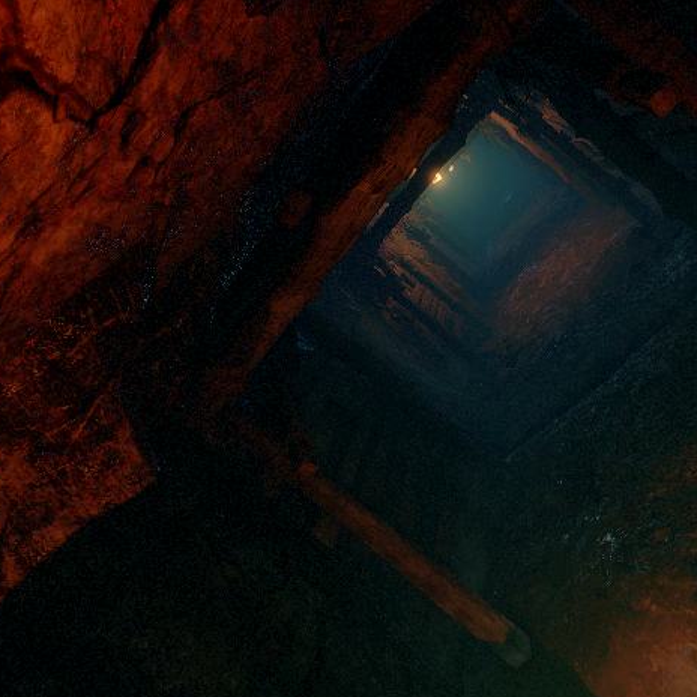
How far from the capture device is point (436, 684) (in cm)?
484

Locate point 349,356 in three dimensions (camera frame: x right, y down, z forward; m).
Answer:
(0.02, 0.09, 6.80)

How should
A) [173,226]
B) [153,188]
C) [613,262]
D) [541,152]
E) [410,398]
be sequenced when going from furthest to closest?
[541,152] > [613,262] > [410,398] > [173,226] > [153,188]

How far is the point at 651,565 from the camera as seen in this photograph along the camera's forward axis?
404 centimetres

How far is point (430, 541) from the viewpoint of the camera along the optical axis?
5.98 meters

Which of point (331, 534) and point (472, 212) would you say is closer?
point (331, 534)

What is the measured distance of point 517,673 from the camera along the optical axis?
15.4 ft

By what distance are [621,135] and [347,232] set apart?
372cm

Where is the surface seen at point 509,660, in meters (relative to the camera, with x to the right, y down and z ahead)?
(1.53, 2.91, 4.74)

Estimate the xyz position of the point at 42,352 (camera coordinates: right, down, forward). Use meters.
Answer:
(-1.63, 0.01, 2.64)

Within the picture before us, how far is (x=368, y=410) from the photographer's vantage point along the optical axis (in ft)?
20.9

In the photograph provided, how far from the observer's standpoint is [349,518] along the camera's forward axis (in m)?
4.62

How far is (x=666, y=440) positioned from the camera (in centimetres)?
488

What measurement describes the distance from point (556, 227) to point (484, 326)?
4.64 meters

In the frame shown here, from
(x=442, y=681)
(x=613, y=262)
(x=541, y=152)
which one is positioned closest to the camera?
(x=442, y=681)

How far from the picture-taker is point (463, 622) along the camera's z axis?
4.71 m

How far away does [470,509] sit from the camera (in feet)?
21.1

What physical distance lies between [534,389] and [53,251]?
7590 mm

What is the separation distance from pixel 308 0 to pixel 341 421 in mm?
4826

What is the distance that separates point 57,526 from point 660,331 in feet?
22.6

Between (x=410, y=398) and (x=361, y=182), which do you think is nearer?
(x=361, y=182)

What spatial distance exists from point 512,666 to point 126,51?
5595mm
